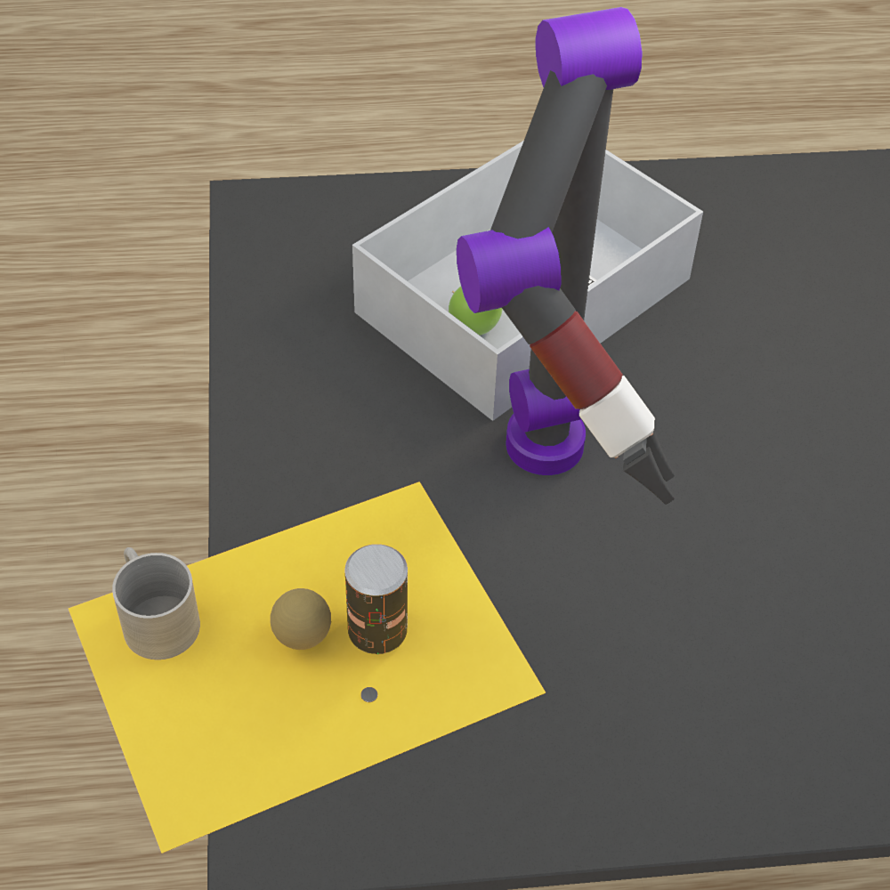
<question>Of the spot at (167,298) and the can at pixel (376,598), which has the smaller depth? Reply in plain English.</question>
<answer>It's the can at pixel (376,598).</answer>
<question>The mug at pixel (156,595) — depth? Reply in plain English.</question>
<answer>The mug at pixel (156,595) sits about 1.68 m away.</answer>
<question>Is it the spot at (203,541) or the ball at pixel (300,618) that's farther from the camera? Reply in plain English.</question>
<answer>The spot at (203,541) is more distant.</answer>
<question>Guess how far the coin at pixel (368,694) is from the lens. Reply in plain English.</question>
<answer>The depth is 1.61 m.</answer>
